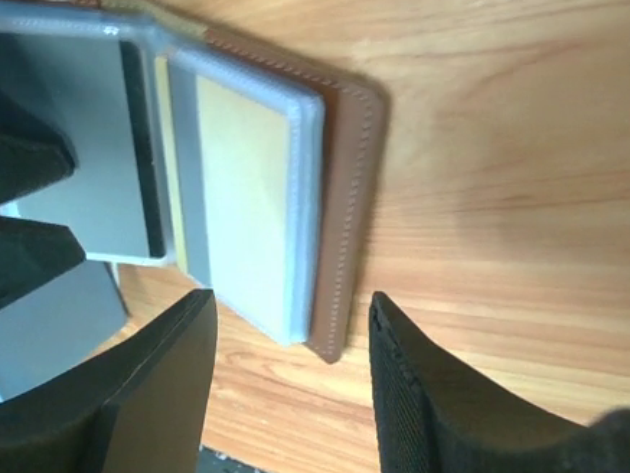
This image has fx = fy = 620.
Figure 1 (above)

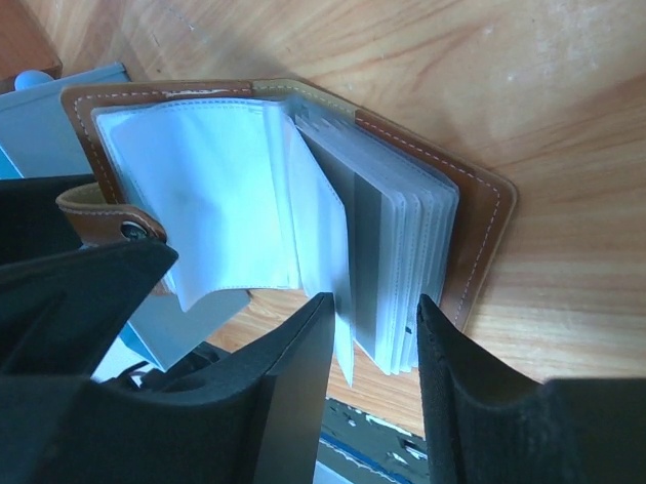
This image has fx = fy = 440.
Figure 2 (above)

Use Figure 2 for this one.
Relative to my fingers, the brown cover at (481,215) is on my right.
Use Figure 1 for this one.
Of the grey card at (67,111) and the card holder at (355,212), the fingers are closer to the card holder.
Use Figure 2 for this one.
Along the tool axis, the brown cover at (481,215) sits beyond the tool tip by 0.3 inches.
